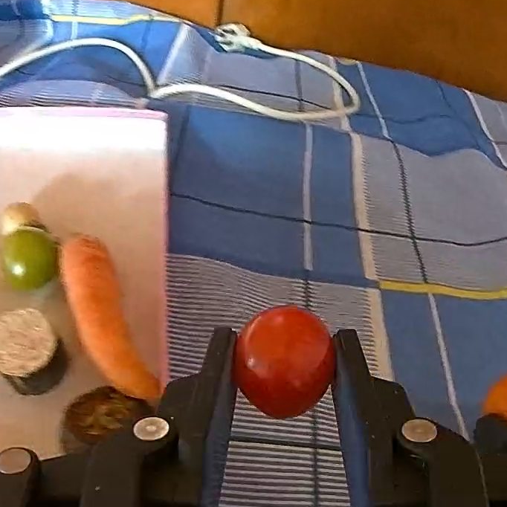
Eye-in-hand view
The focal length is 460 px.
Prompt: A horizontal line sweeps up the photo from the bottom edge. Which of the carrot at [85, 262] or the red tomato at [283, 369] does it touch first?
[A] the red tomato
[B] the carrot
Response: [A] the red tomato

Prompt: Which way does the pink tray at [89, 168] travel if it's shoved outward, away from the photo's middle, left or right?
[A] right
[B] left
Response: [B] left

Prompt: Listing the green fruit at [27, 252] and the red tomato at [283, 369] by position from left to right, someone accidentally reversed the order. Which ended up first, the green fruit at [27, 252] or the red tomato at [283, 369]?
[A] the green fruit
[B] the red tomato
Response: [B] the red tomato

Prompt: Scanning this image left to right, as in English, would you reach the pink tray at [89, 168] after or before the centre?
[A] after
[B] before
Response: [B] before

Prompt: If the green fruit at [27, 252] were pushed straight away from the red tomato at [283, 369], which way would it move from the camera's view, right or left?
[A] right
[B] left
Response: [B] left

Prompt: Would the red tomato at [283, 369] need a longer hook than the carrot at [85, 262] to pull it in to the camera?
[A] no
[B] yes
Response: [A] no

